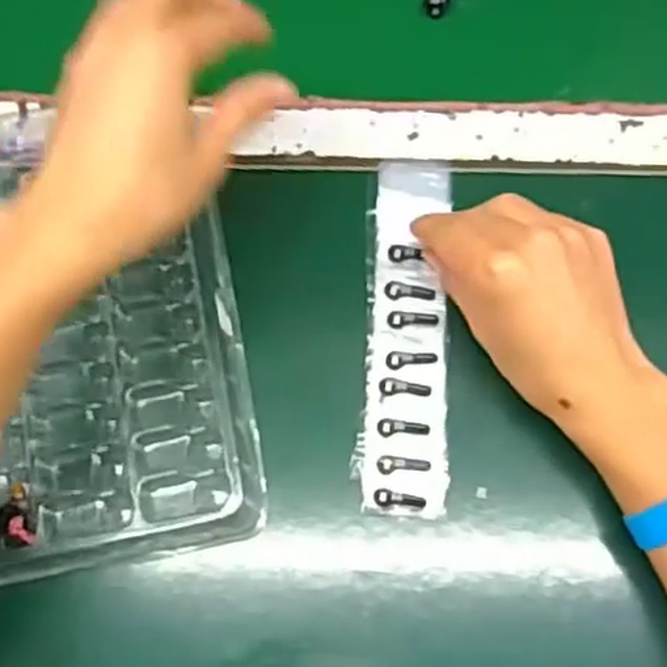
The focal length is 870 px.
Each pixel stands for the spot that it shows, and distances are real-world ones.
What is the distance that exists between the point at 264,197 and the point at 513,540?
29.5 centimetres

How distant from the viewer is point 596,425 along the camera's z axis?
404 mm

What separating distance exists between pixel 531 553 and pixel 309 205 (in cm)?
28.9

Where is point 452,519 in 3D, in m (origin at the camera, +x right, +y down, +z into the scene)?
(0.062, 0.096, 0.437)

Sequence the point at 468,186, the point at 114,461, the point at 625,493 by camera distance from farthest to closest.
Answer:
the point at 468,186 → the point at 114,461 → the point at 625,493

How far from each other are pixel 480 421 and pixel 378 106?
20.1 centimetres

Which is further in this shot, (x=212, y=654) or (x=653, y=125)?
(x=653, y=125)

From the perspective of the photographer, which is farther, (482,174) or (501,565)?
(482,174)

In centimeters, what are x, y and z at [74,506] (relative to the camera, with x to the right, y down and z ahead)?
(-13.0, 8.9, 44.5)

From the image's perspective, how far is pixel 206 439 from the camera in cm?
45.9

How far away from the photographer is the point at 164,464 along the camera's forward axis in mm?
448

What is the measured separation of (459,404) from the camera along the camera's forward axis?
0.461 metres

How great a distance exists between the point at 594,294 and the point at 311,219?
0.822ft

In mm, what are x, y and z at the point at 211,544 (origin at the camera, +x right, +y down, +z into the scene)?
(-62, 110, 446)

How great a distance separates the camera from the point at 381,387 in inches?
18.10

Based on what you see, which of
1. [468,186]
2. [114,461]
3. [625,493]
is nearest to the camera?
[625,493]

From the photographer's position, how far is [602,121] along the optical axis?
20.33 inches

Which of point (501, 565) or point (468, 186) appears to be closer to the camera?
point (501, 565)

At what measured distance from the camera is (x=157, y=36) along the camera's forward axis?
1.307ft

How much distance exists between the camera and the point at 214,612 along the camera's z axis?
431mm

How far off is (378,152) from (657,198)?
0.164 meters

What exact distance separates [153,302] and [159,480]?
98 millimetres

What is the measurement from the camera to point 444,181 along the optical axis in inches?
19.94
